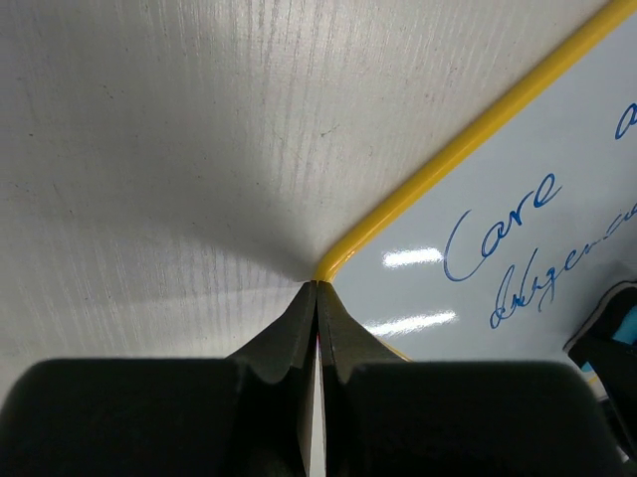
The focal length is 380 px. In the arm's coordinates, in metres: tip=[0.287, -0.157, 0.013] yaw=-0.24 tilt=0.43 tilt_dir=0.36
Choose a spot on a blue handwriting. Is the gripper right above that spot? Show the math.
Blue handwriting: at (525, 281)
Spot straight below the gripper: (304, 290)
Offset right in the picture ≈ 0.125 m
Offset up in the picture ≈ -0.031 m (measured parallel to the ground, though from here the point appears above the landing spot)
Picture right, in the arm's axes = (cos(yaw), sin(yaw)) = (cos(-0.24), sin(-0.24)) = (0.971, -0.238)
Picture up, in the arm's axes = (-sin(yaw), cos(yaw)) = (0.238, 0.971)
Move = offset right · picture right + offset up · picture up = 0.125 · (0.971, -0.238) + (-0.031) · (0.238, 0.971) = (0.114, -0.060) m
New position = tip + move = (0.287, -0.157) + (0.114, -0.060) = (0.401, -0.217) m
Distance to move = √(0.114² + (-0.060)²) = 0.129 m
Lined up (within 0.02 m)? 0.129 ≥ 0.02, so no
